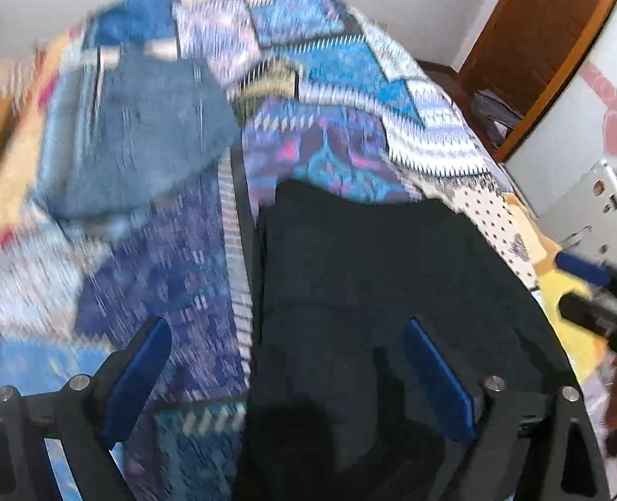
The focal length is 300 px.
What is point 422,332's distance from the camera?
0.101m

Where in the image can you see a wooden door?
(548, 27)

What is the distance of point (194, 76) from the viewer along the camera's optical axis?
406mm

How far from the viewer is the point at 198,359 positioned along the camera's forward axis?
175 millimetres

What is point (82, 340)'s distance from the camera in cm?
20.2

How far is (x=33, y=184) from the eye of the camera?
10.08 inches

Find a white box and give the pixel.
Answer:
[602, 219]

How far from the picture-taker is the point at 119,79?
0.343m

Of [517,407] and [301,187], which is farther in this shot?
[301,187]

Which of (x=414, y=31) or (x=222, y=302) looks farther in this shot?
(x=414, y=31)

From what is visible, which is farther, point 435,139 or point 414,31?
point 414,31

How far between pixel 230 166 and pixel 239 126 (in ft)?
0.380

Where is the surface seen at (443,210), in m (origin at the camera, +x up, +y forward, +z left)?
(0.034, 0.247, -0.119)

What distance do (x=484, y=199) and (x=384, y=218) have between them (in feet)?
0.971

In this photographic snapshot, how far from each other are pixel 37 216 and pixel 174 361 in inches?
8.85

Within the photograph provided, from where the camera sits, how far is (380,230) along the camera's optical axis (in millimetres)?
217

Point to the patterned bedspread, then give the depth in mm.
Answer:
(335, 66), 504 mm

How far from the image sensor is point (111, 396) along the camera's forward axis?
6.0 cm

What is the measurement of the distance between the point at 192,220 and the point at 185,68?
33.3cm

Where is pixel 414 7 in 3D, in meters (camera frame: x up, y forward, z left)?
(1.511, 1.369, -0.706)
